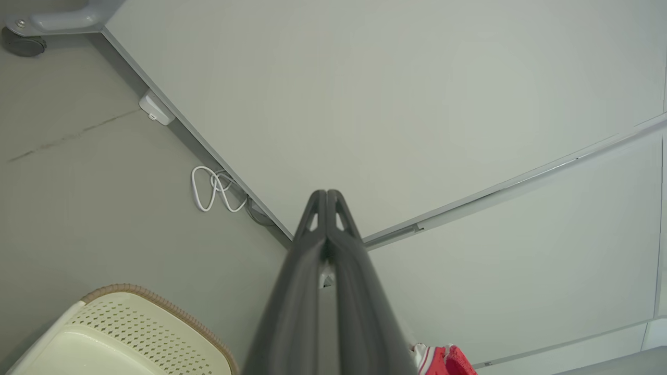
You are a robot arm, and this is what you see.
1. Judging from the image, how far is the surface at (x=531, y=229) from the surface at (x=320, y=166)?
76.7 cm
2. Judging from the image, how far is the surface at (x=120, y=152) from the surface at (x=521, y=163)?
107.9 cm
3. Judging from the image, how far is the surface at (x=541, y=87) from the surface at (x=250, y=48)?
73.9 cm
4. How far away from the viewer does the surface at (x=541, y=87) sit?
63.7 cm
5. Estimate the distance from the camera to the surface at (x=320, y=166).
78.2 cm
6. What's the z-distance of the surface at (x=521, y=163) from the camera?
75.2 cm
